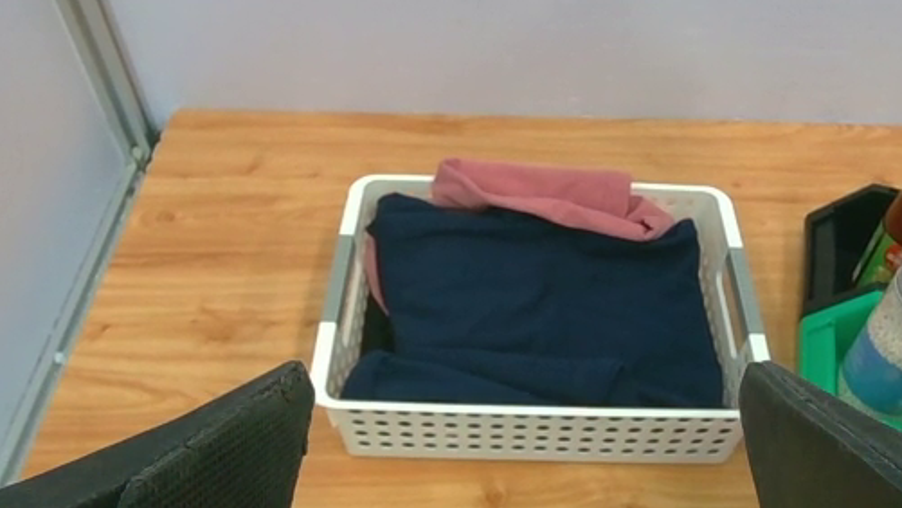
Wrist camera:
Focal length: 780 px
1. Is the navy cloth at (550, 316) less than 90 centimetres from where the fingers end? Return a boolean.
true
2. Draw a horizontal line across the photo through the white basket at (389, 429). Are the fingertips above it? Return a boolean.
true
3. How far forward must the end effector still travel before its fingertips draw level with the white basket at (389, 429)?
0.161 metres
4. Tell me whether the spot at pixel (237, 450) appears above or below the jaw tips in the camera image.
below
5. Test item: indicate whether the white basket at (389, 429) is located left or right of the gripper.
left
